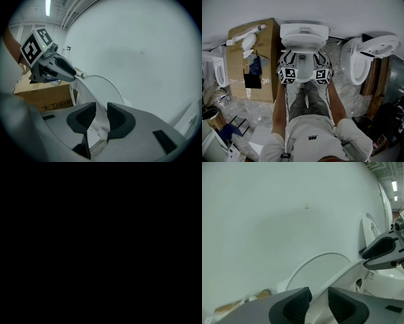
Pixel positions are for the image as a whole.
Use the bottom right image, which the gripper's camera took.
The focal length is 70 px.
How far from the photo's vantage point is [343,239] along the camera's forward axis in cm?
53.5

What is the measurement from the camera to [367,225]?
1.648ft

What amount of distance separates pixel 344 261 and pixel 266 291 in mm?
471

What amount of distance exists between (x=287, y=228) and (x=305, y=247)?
0.15 m

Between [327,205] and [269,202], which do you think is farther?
[327,205]

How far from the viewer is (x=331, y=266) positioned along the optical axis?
0.724 feet

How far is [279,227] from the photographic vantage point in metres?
0.38

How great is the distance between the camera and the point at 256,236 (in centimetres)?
34.3

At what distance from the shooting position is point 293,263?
40.7 cm

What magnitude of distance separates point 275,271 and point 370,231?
0.89 m

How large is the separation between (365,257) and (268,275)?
1.558 feet

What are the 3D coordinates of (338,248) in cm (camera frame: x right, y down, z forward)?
(30.2, 4.3, 52.3)

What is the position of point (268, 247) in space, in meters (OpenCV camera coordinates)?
(-0.188, 0.019, 0.365)

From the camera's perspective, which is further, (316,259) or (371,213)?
(371,213)

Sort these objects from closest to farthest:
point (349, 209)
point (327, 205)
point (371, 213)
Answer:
1. point (327, 205)
2. point (349, 209)
3. point (371, 213)

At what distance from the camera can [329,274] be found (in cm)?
21.8

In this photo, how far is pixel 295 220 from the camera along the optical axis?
1.322 feet
